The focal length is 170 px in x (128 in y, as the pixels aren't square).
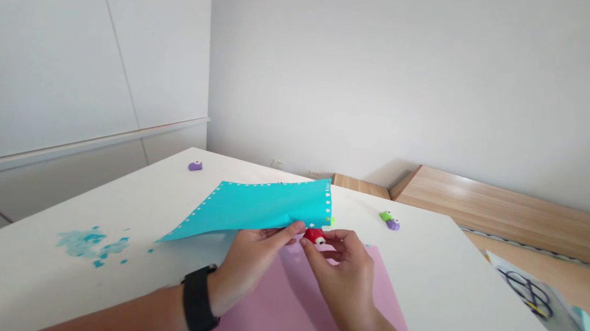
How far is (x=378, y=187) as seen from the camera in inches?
45.49

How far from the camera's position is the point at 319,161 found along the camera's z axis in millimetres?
1185

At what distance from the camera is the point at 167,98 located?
1760mm

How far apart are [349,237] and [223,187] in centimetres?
35.4

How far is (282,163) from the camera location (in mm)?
1253

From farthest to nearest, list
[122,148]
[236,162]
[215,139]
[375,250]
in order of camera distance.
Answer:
[215,139]
[122,148]
[236,162]
[375,250]

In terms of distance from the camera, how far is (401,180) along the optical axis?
42.42 inches

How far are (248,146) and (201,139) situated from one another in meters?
0.274

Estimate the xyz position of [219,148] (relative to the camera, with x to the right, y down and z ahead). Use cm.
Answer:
(-50.1, -15.6, 116.6)

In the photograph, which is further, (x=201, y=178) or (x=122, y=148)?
(x=122, y=148)

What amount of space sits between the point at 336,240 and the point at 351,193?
32.2 centimetres

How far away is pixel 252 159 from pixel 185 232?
0.940 meters

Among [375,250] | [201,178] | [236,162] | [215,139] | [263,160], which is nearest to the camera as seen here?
[375,250]

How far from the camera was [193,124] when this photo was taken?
92.3 centimetres

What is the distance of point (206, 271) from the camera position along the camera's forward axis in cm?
23.6

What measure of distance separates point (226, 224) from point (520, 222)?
5.639 feet

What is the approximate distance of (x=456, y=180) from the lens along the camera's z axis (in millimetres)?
900

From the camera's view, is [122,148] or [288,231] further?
[122,148]

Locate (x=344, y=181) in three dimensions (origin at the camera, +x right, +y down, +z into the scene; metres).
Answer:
(0.339, 0.147, 1.115)

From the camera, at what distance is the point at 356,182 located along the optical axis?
1133 millimetres

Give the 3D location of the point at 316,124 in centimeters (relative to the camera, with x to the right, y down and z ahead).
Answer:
(14.5, -35.8, 105.2)

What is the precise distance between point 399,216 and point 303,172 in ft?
2.691

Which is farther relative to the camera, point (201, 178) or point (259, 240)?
point (201, 178)
